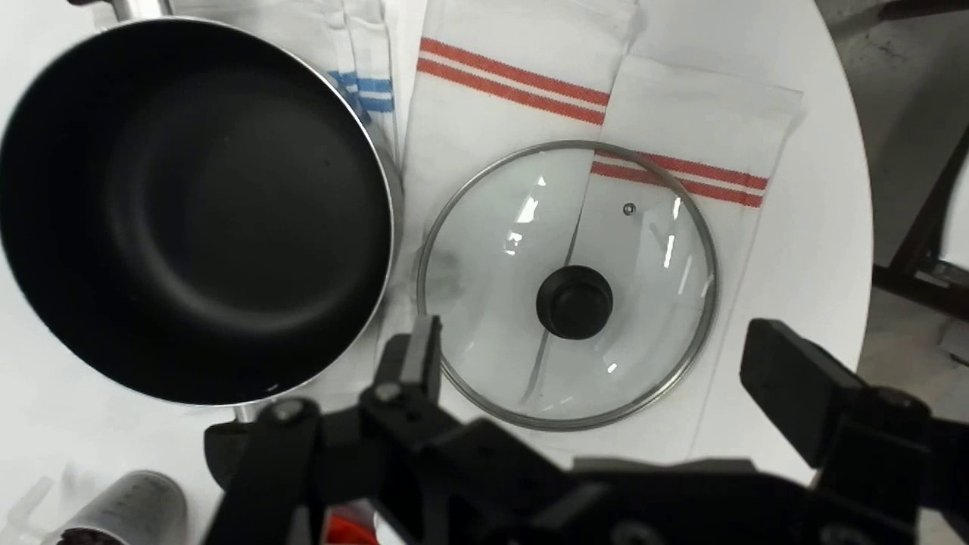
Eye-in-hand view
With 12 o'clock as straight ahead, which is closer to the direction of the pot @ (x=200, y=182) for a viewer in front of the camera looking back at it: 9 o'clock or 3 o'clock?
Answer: 3 o'clock
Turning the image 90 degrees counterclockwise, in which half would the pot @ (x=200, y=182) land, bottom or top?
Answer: bottom
